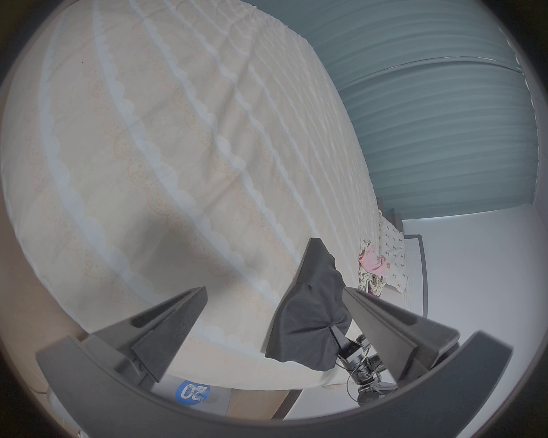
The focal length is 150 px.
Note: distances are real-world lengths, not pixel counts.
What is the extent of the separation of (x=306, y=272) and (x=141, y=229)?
215 mm

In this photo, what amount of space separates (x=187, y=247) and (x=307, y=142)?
0.303m

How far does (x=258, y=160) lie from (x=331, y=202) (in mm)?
239

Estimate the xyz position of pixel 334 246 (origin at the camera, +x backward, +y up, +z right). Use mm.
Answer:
(-349, -67, 151)

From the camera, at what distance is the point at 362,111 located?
1039mm

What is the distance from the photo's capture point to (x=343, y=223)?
1.363 feet

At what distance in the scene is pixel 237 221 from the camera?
15.7cm

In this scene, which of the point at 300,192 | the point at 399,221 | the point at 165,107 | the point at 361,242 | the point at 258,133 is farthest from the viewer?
the point at 399,221

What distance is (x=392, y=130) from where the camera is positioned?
3.281 feet

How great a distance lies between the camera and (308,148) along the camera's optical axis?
299mm

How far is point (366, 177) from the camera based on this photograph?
93.1 centimetres

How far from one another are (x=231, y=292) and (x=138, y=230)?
10.5 cm

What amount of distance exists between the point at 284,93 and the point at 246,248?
319mm

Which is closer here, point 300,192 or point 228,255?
point 228,255

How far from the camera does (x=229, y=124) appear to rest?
15.4 centimetres

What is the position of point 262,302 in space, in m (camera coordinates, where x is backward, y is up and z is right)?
(-0.171, -0.104, -0.014)

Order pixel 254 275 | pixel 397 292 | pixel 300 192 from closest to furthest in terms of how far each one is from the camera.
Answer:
pixel 254 275, pixel 300 192, pixel 397 292

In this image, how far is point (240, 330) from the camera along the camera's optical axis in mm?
143

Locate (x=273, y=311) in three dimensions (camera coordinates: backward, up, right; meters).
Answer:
(-0.182, -0.126, 0.000)

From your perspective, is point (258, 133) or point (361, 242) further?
point (361, 242)

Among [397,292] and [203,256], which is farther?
[397,292]

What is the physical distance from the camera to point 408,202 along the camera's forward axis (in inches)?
53.59

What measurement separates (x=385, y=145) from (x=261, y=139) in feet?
5.138
